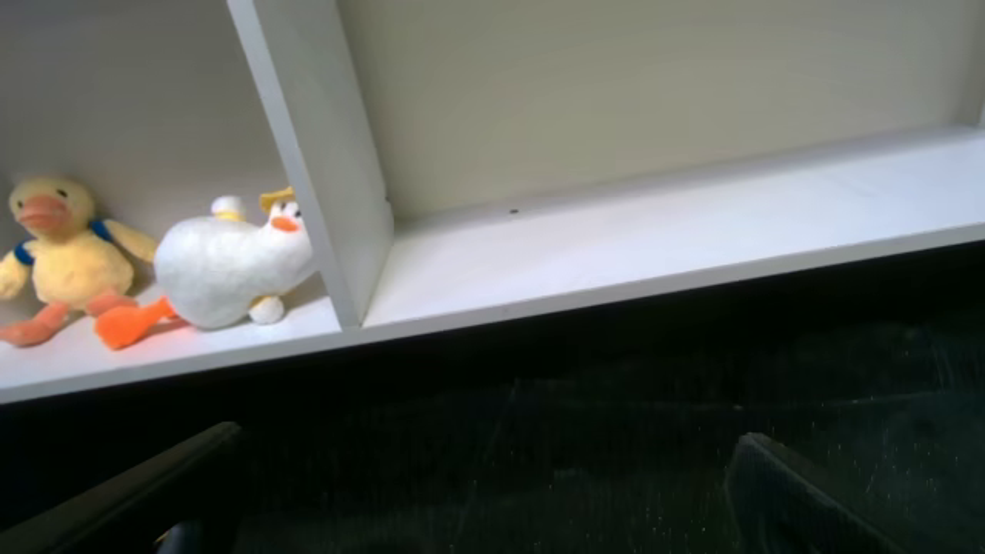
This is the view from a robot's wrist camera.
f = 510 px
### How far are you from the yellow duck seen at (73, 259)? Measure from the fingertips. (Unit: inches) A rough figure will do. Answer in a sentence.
The yellow duck seen at (73, 259) is located 17 inches from the end effector's fingertips.

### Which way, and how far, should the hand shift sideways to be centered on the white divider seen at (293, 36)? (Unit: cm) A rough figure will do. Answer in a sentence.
With respect to the gripper tips, the lateral displacement of the white divider seen at (293, 36) is 12 centimetres to the left.

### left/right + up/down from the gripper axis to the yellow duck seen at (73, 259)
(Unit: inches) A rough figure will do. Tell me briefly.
Go 13 inches to the left and 4 inches down.

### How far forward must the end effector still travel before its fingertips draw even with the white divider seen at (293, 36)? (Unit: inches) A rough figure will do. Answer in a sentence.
In the pointing direction, the distance still to close between the jaws and the white divider seen at (293, 36) is 9 inches.

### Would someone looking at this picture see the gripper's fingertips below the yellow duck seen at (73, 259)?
Yes.

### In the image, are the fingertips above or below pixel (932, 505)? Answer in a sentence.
The fingertips appear above pixel (932, 505) in the image.

